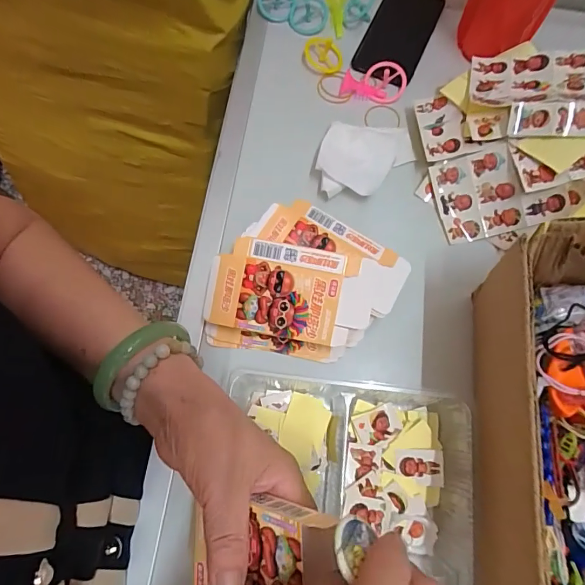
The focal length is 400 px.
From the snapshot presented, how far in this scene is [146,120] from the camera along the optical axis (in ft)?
2.049

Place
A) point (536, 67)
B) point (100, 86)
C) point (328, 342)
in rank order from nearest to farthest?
point (328, 342) → point (536, 67) → point (100, 86)

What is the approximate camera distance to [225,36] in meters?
0.495

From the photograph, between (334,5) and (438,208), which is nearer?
(438,208)

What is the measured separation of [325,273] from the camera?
0.360 meters

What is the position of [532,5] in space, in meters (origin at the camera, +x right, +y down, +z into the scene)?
(0.254, -0.305, 0.423)

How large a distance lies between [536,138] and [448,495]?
34.7 cm

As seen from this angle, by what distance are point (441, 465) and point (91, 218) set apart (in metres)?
0.850

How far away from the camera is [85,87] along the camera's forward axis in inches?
23.12

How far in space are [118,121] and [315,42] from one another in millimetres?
339

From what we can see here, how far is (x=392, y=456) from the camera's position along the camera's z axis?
35.0 centimetres

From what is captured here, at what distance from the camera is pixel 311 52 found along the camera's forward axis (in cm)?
50.1

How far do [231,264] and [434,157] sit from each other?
0.254m

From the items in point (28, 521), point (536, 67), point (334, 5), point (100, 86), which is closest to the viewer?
point (28, 521)

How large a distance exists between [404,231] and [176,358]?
0.286 m

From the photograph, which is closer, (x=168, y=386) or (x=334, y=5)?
(x=168, y=386)

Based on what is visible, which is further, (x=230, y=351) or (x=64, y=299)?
(x=230, y=351)

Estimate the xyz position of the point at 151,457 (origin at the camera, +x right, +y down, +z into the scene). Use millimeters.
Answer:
(-124, 146, 352)

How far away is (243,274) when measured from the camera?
1.186ft

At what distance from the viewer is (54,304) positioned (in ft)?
0.931

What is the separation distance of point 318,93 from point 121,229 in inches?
23.44

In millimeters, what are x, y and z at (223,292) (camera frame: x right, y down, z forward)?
(-63, 0, 363)

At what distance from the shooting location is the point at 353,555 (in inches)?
7.09
